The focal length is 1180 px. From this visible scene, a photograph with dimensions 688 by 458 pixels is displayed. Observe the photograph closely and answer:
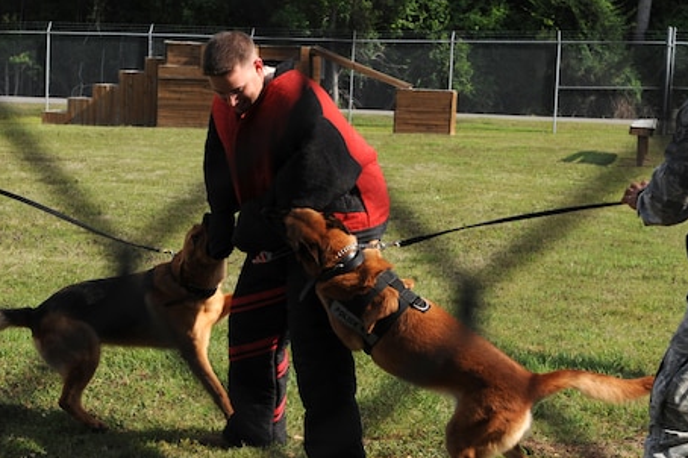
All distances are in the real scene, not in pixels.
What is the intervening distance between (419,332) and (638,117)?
2.75 ft

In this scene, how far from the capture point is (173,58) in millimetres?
2036

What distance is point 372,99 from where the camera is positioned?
9.79 meters

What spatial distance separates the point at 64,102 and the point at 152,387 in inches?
100

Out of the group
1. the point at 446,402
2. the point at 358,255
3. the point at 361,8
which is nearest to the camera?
the point at 361,8

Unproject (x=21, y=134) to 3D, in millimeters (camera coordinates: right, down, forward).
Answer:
(-545, -161, 1972)

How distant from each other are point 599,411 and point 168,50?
9.54 feet

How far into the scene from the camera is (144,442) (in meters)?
3.89

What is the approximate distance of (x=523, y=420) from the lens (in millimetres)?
3213

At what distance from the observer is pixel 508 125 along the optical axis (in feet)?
51.6

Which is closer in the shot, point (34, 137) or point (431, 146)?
point (34, 137)

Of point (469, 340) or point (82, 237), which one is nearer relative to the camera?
point (469, 340)

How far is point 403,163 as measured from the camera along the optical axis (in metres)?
11.0

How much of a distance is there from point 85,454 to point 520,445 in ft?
4.52

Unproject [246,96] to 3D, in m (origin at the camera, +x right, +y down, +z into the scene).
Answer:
(-0.26, -0.35, 3.10)

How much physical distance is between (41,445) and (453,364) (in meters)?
1.44

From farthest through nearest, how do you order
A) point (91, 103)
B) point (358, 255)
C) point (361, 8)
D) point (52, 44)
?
point (358, 255), point (91, 103), point (52, 44), point (361, 8)

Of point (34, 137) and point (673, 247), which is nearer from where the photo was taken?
point (34, 137)

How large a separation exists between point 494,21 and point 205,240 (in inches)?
108

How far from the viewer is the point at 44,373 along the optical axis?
4533 millimetres

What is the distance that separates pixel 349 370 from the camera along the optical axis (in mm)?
3532

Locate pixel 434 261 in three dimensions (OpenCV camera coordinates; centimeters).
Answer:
(55, 20, 726)

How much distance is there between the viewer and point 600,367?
16.2 feet
